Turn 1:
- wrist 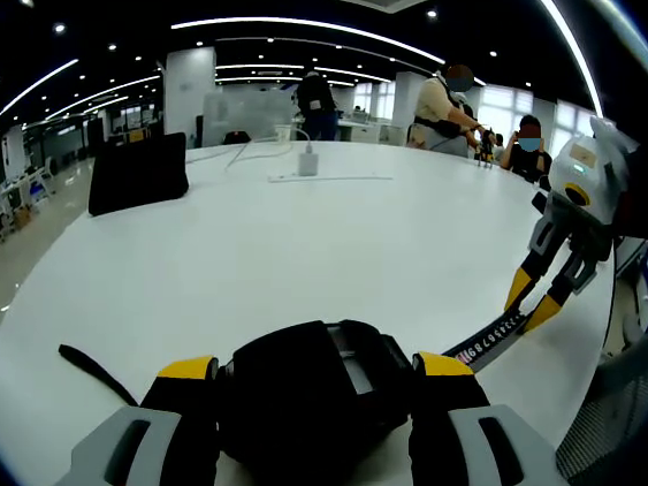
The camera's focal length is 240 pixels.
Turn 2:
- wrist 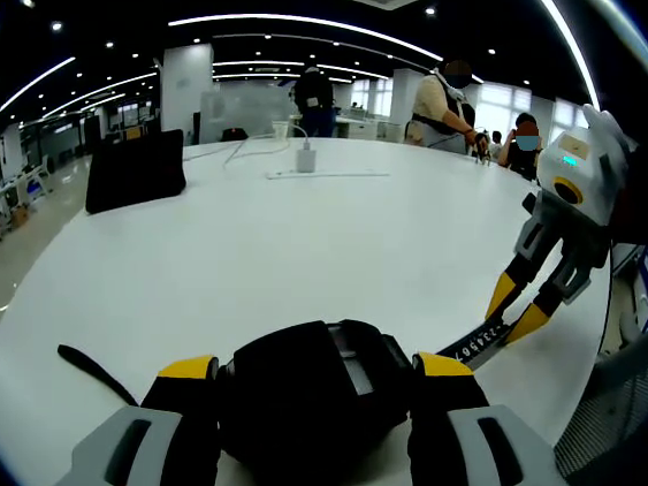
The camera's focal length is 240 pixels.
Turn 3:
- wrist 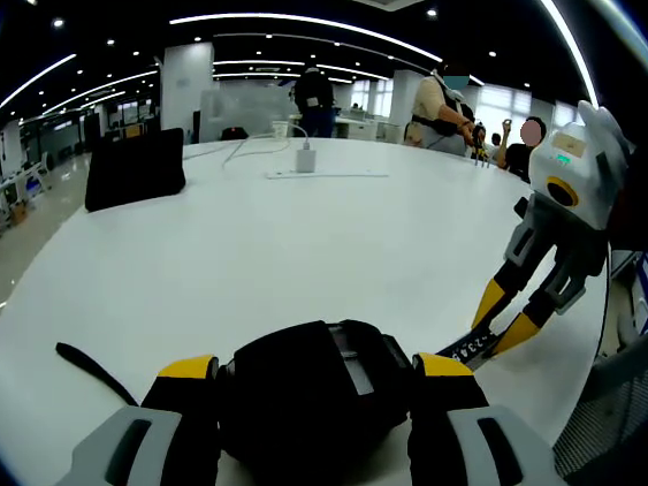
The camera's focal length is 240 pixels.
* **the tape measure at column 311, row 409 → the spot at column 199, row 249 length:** 0.25 meters
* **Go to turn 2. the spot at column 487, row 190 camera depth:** 0.65 meters
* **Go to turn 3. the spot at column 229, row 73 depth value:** 4.72 meters
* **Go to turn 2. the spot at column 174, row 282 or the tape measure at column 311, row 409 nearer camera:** the tape measure at column 311, row 409
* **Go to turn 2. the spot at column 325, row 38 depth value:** 3.59 meters
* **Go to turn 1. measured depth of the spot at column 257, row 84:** 5.27 meters
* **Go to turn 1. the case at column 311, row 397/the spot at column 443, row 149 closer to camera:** the case at column 311, row 397
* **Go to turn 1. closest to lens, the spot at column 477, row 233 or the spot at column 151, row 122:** the spot at column 477, row 233
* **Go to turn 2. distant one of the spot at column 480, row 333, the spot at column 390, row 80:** the spot at column 390, row 80
